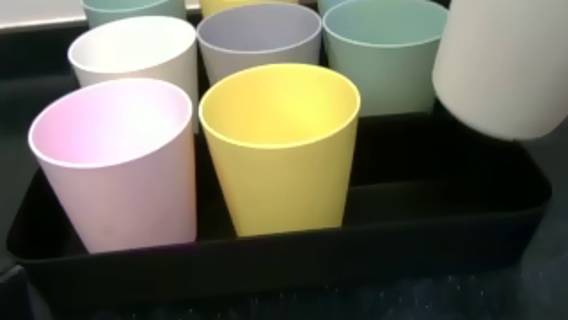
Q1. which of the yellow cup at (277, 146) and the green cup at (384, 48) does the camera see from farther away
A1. green cup

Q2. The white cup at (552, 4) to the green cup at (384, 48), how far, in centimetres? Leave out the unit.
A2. 13.0

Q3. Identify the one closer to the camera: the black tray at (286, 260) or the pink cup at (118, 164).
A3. pink cup

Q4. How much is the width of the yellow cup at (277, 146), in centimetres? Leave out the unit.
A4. 6.3

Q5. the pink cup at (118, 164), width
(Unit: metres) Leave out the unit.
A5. 0.068

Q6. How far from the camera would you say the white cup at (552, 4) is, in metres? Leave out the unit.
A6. 0.193

